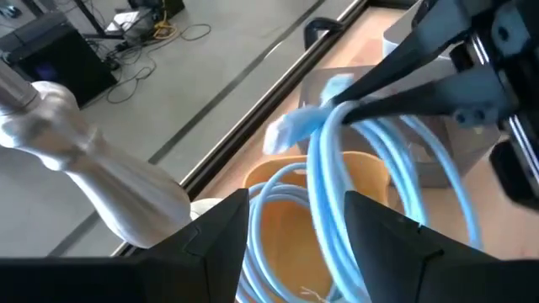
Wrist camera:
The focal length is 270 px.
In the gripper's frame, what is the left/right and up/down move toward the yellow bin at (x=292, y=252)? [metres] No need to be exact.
It's 0.01 m right and 0.15 m down.
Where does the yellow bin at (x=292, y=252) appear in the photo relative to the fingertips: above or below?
The yellow bin at (x=292, y=252) appears below the fingertips in the photo.
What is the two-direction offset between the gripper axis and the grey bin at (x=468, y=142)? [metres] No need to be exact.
It's 0.22 m right and 0.04 m down in the gripper's frame.
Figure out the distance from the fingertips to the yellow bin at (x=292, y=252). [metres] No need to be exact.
roughly 0.21 m
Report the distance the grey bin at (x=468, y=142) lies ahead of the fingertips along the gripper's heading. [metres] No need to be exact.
The grey bin at (x=468, y=142): 0.21 m.
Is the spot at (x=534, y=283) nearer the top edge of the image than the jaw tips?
No.
